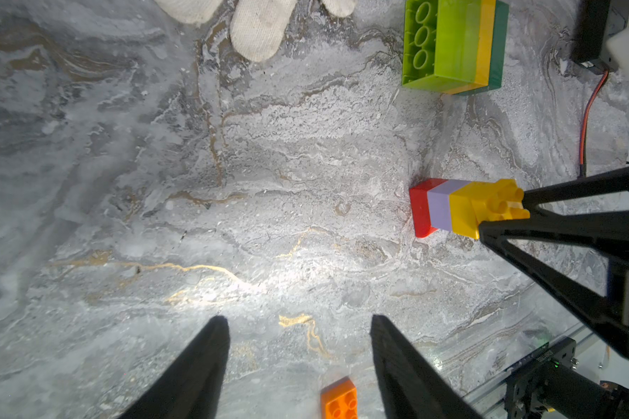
Operator: Determine whether the layered lego block at pixel 451,205 is positioned to the right of the gripper in the frame. (yes/no)
Robot: Yes.
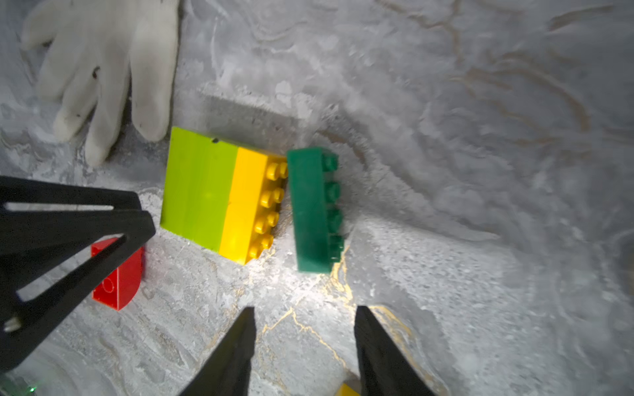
Operator: Determine whether the yellow brick at pixel 256,193 is positioned to the right of the gripper in the frame. (yes/no)
Robot: No.
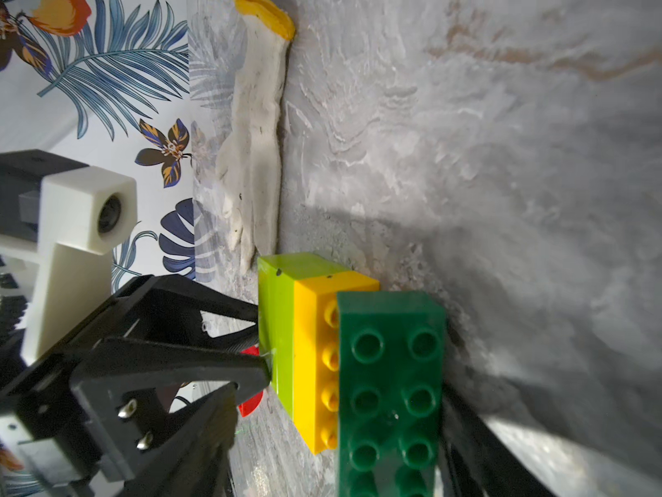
Operator: Determine whether the layered lego block at pixel 392,323 is positioned to the right of the gripper in the frame. (yes/no)
Robot: Yes.
